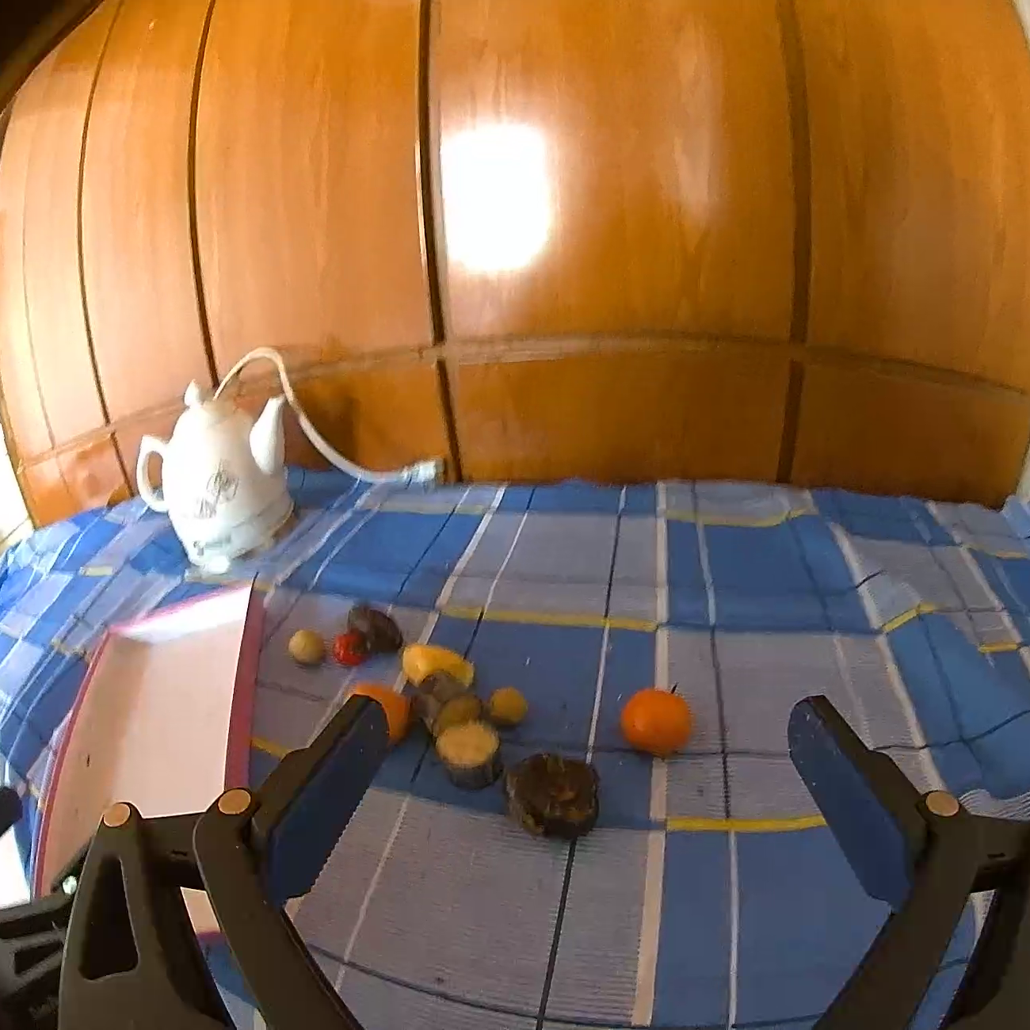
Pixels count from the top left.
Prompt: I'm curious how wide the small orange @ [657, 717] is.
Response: A gripper closing on the small orange @ [657, 717] needs an opening of about 3.8 centimetres.

